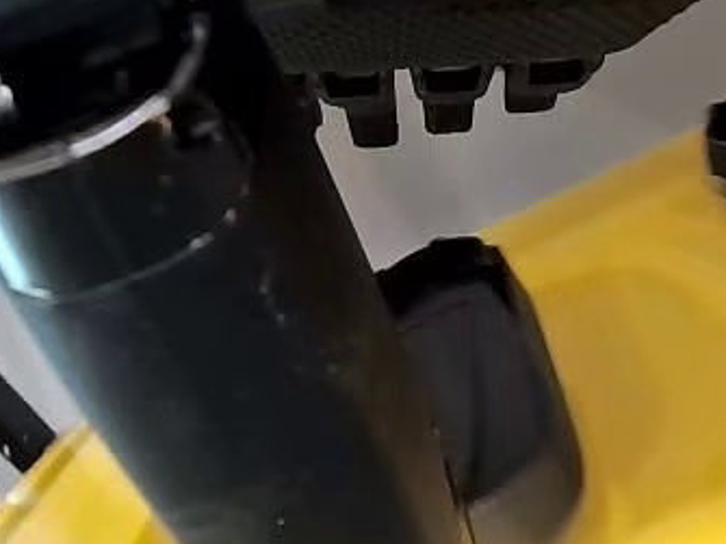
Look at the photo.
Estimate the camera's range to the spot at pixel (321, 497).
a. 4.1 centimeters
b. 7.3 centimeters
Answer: b
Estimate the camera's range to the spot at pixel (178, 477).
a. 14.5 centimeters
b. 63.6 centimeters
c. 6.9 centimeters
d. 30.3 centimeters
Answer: c
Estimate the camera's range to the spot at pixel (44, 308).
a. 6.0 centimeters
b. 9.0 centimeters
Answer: a
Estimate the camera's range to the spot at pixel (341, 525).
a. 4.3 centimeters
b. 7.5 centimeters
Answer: b
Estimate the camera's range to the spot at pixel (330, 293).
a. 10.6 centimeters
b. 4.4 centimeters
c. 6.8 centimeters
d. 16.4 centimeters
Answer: c
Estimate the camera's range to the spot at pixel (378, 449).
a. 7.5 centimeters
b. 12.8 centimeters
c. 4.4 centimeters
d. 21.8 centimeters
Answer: a
